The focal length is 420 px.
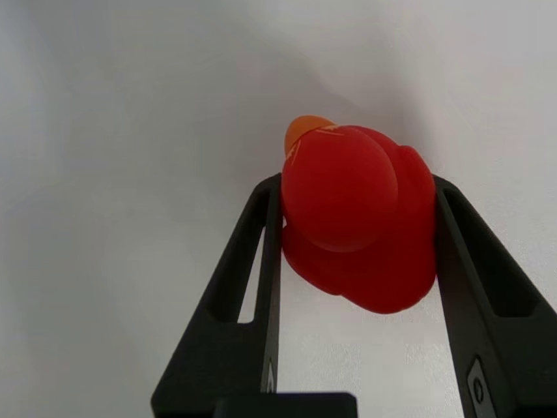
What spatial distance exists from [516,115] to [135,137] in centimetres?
13.1

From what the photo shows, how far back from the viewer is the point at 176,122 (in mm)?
149

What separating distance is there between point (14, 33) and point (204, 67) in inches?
2.65

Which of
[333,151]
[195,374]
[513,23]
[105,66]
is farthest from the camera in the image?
[105,66]

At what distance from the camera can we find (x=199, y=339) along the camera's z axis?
0.243 feet

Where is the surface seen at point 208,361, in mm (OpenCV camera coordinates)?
(-11, 25, 70)

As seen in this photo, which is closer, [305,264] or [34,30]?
[305,264]

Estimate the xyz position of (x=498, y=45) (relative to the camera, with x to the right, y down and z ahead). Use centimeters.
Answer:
(7.3, -5.4, 13.2)

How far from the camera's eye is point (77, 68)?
0.153 meters

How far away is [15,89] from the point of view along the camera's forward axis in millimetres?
157

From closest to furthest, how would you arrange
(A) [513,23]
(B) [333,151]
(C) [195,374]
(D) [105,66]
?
(C) [195,374] → (B) [333,151] → (A) [513,23] → (D) [105,66]

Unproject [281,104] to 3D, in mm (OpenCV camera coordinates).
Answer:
(2, -35, 144)

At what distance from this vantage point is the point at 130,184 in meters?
0.154

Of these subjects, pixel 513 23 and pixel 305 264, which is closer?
pixel 305 264

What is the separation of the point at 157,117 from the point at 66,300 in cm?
7.4

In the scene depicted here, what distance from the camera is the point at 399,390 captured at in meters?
0.145

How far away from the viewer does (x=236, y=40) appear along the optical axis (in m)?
0.144

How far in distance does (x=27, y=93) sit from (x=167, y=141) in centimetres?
5.2

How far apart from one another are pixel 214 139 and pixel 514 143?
0.102 metres

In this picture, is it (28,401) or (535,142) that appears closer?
(535,142)

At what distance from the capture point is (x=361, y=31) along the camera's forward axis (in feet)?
0.452

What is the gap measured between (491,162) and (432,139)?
0.022m

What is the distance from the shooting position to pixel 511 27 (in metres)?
0.131
